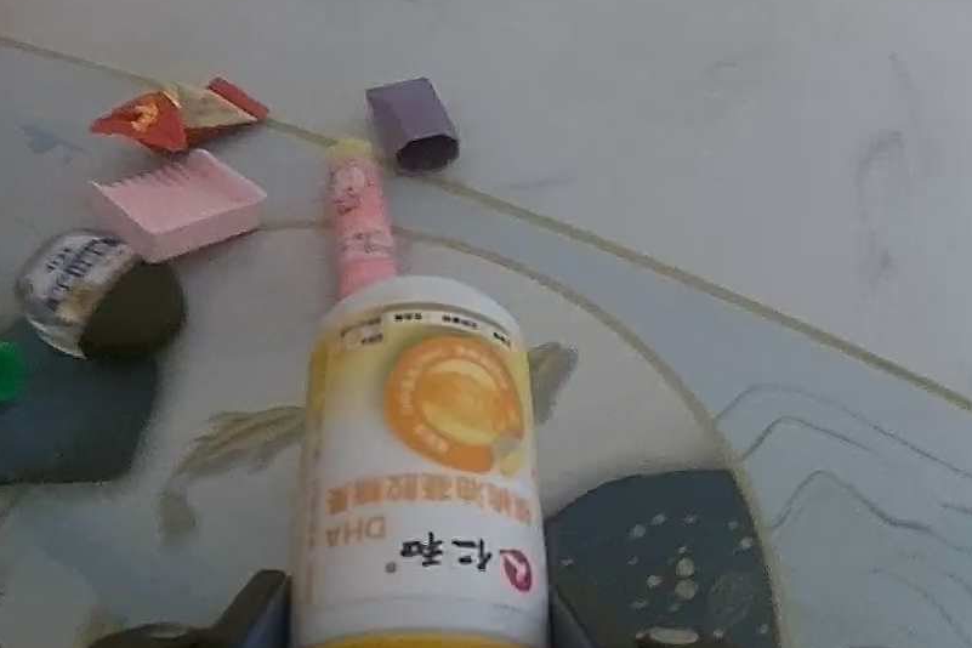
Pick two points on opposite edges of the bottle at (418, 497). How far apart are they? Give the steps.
True size ≈ 3.7 cm
Opposite edges: (301, 497), (539, 497)
Size in pixels = 539 - 301 = 238 px
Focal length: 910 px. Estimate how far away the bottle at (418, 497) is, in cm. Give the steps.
Distance = focal length * true size / size in pixels = 910 * 3.7 / 238 = 14.1 cm
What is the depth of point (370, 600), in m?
0.121
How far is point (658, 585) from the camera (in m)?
0.200
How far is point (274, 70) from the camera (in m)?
0.314
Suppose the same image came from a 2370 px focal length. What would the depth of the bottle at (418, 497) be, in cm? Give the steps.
Distance = focal length * true size / size in pixels = 2370 * 3.7 / 238 = 36.8 cm
